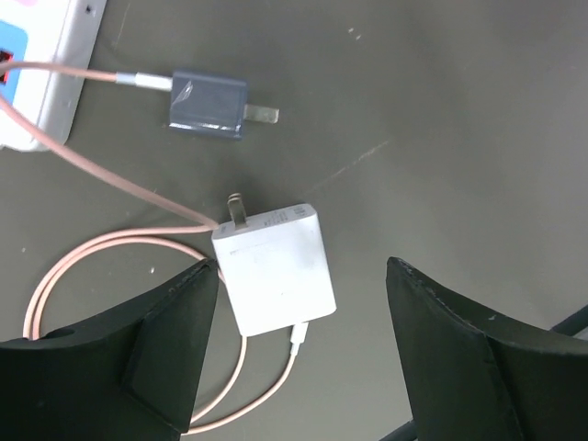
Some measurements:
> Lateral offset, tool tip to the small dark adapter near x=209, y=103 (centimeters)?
left 4.1 centimeters
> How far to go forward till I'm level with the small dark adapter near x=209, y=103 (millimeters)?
60 millimeters
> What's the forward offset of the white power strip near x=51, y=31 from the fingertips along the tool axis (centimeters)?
6.8 centimeters
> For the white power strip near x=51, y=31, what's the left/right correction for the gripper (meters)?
left 0.101 meters
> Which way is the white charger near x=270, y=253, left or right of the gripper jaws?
left
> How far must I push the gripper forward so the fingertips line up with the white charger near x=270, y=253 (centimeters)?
2.1 centimeters
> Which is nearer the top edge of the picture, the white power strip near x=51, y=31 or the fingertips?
the white power strip near x=51, y=31
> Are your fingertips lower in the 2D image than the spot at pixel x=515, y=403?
no
